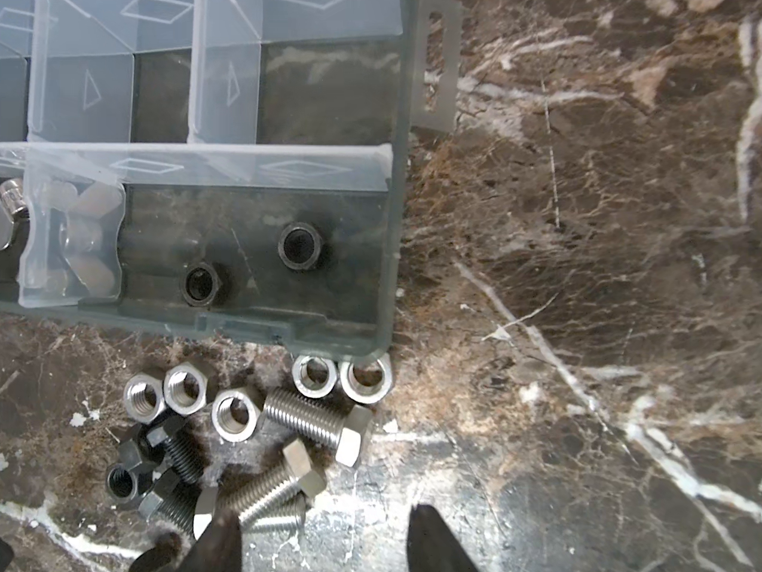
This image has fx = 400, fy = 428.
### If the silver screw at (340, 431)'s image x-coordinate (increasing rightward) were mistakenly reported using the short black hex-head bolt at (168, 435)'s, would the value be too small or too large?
too small

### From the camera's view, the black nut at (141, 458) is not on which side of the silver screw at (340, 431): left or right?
right

